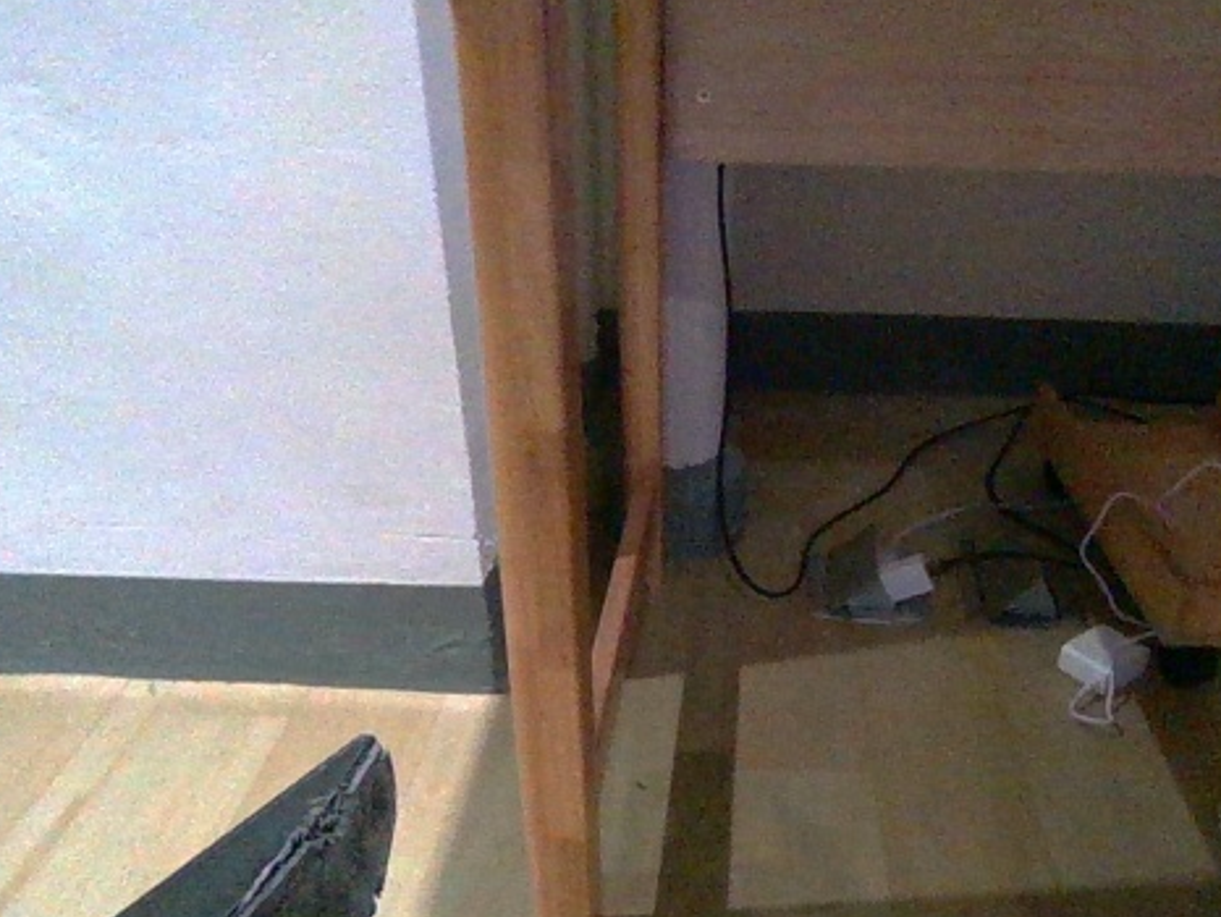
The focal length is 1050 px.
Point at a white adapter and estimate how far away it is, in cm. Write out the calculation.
Pixel: (1101, 658)
Edge pixels: (1068, 642), (1135, 678)
Size in pixels = √((1135 - 1068)² + (678 - 642)²) = 76 px
Actual size ≈ 6.6 cm
Distance from the camera = focal length × actual size / size in pixels = 1050 × 6.6 / 76 = 91.2 cm
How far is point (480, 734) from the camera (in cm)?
87.7
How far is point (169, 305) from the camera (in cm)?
74.2
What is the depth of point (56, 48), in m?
0.655
